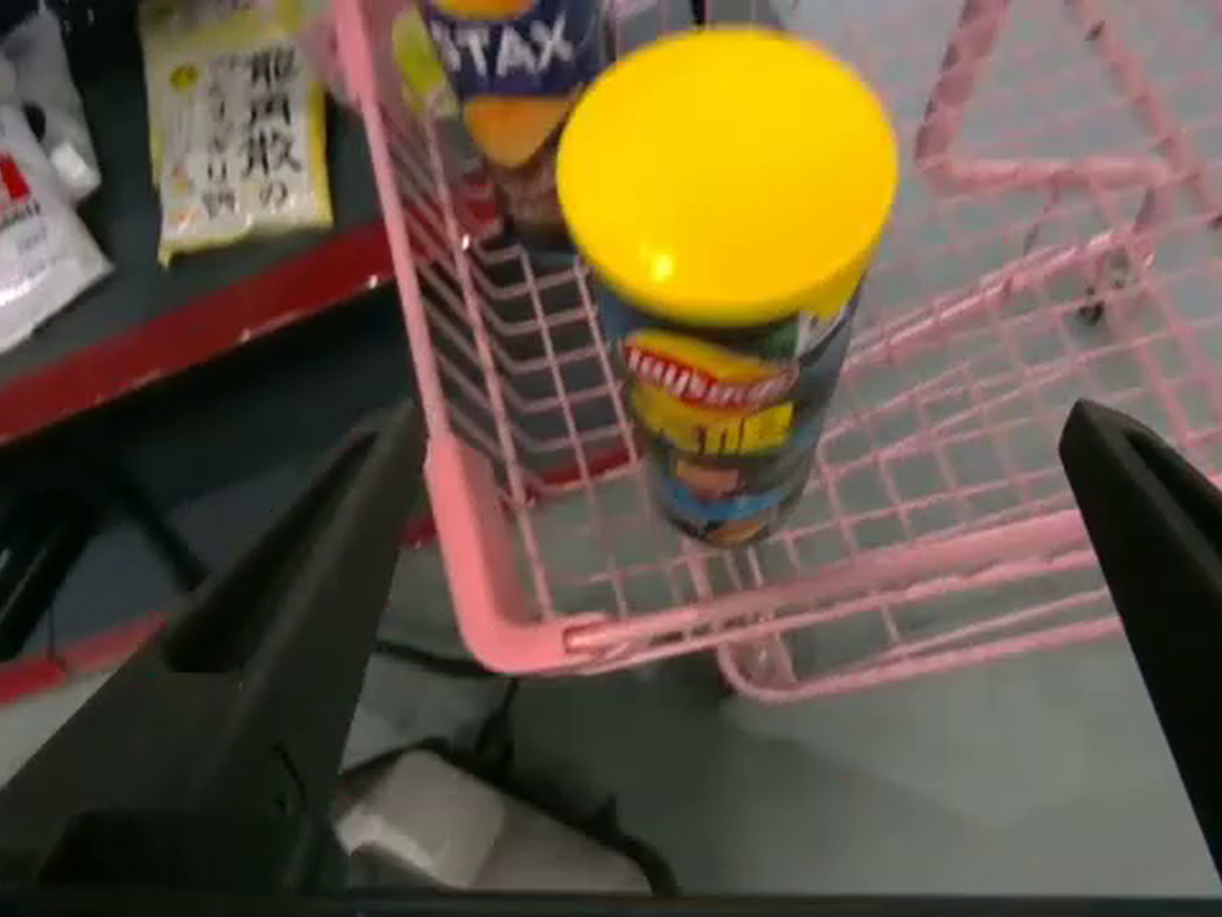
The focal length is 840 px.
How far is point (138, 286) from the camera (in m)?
0.606
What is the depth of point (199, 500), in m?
1.033
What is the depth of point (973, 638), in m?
0.878
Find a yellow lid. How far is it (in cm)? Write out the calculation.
Position in the image: (731, 143)
Edges: (558, 177), (897, 177)
Apparent size = 897 - 558 = 339 px
Physical size: about 6.8 cm
Distance = focal length * physical size / apparent size = 840 * 6.8 / 339 = 16.8 cm
